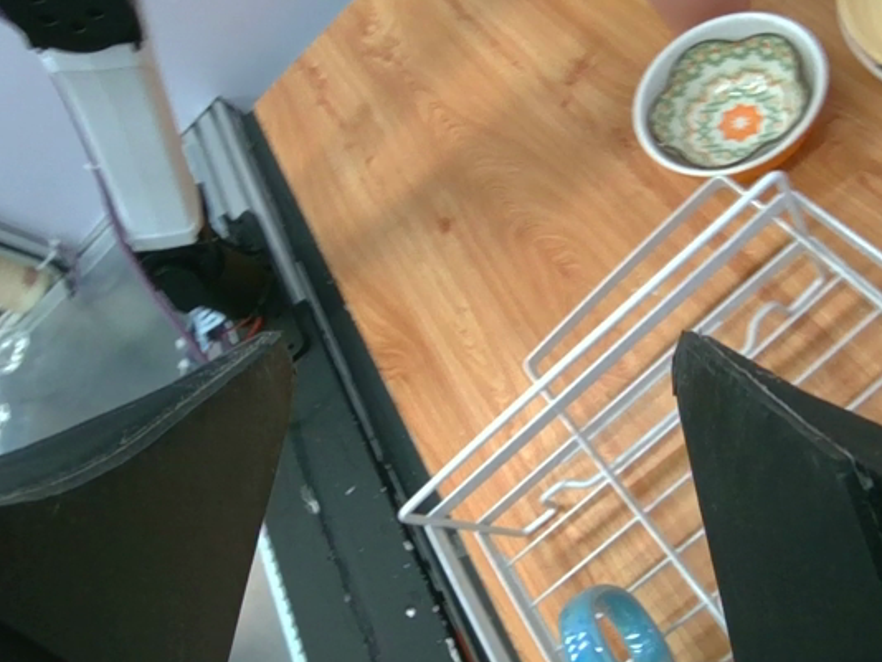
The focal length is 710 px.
> To reach the bowl near 749,30, which way would the blue glazed mug need to slide across the image, right or left?
right
> in the photo, which way should the gripper shift sideways to get in line with the dish rack near 567,492?
right
> Given the dish rack near 567,492, is the bowl near 749,30 down or up from it in the picture?
up
